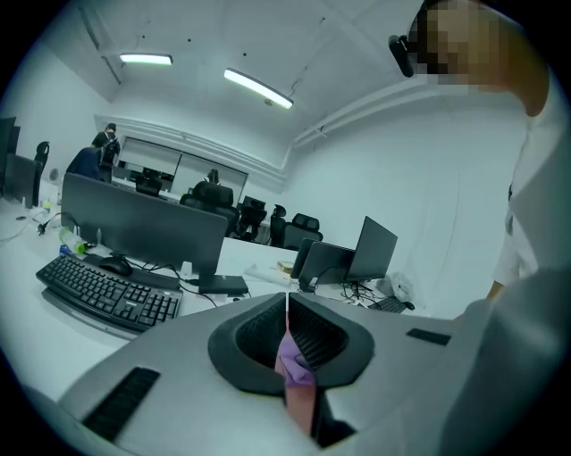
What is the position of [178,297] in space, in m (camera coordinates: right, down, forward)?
(-0.283, 0.185, 0.279)

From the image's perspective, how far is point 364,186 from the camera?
159.3 centimetres

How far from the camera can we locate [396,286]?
2.686 ft

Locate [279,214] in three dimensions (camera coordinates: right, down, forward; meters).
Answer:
(-0.096, -0.206, 2.058)

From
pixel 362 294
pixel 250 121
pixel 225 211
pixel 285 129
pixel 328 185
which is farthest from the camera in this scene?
pixel 285 129

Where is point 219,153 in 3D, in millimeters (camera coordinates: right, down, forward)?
(-1585, -1800, 2812)

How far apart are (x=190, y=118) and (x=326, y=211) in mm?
3614

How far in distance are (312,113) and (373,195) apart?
2203mm

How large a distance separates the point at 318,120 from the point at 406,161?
2.12 meters

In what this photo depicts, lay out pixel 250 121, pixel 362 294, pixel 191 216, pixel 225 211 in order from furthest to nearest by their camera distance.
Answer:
pixel 250 121, pixel 225 211, pixel 362 294, pixel 191 216

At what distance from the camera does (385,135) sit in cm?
137.3

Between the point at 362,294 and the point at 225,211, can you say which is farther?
the point at 225,211

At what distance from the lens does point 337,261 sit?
2.479ft

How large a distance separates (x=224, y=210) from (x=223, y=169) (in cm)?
266.1

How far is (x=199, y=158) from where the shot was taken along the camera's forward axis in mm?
2843

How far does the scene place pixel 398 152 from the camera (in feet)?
3.94

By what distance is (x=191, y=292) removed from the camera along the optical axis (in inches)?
14.77

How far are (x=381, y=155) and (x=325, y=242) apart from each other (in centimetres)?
143.3

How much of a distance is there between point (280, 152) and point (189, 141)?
2.15m

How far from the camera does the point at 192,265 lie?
17.70 inches

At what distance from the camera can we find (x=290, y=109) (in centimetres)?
229.8

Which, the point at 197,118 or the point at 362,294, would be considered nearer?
the point at 362,294

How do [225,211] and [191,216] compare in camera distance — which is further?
[225,211]
